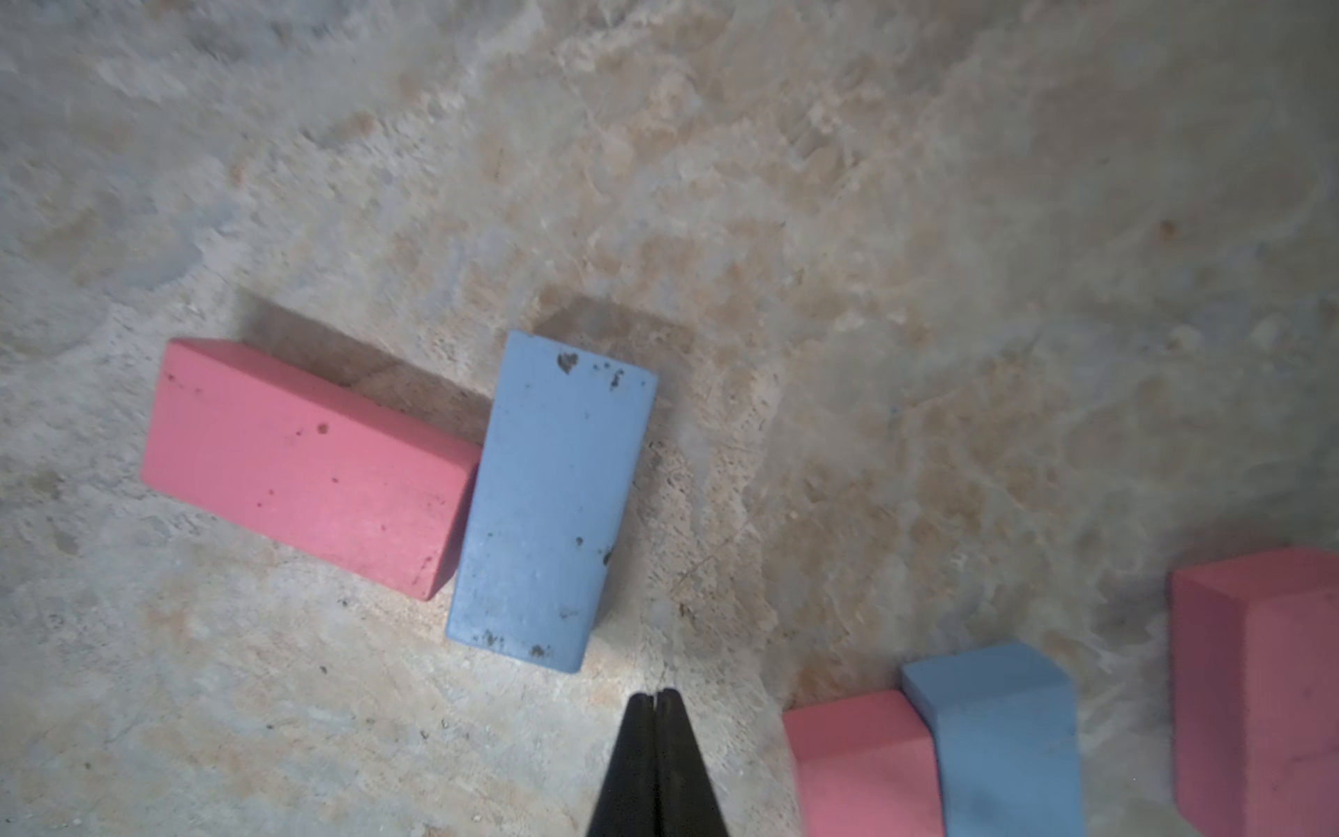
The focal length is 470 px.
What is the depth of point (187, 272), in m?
0.10
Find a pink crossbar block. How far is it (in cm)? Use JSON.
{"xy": [272, 448], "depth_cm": 9.0}
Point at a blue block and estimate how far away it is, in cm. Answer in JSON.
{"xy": [569, 416], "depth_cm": 8.8}
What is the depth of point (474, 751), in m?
0.12
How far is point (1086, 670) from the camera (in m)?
0.11
